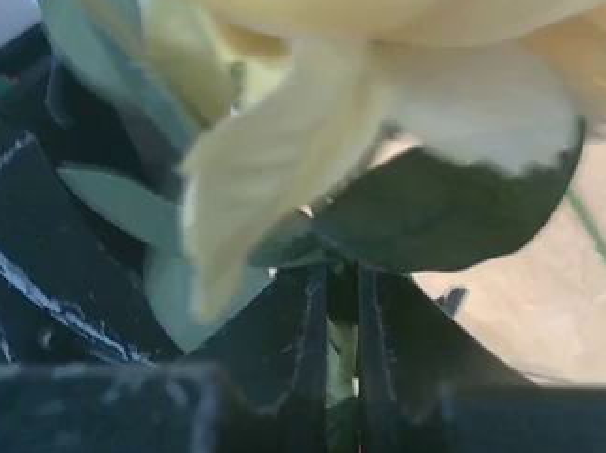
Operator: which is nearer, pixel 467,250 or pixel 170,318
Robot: pixel 467,250
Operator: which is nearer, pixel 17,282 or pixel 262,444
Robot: pixel 262,444
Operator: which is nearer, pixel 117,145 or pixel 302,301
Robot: pixel 302,301
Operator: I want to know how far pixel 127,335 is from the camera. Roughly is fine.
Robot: approximately 18 centimeters
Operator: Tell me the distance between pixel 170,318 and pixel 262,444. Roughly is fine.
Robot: approximately 14 centimeters
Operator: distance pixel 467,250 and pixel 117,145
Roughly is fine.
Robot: approximately 11 centimeters
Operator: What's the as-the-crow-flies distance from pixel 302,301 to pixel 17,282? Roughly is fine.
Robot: approximately 9 centimeters
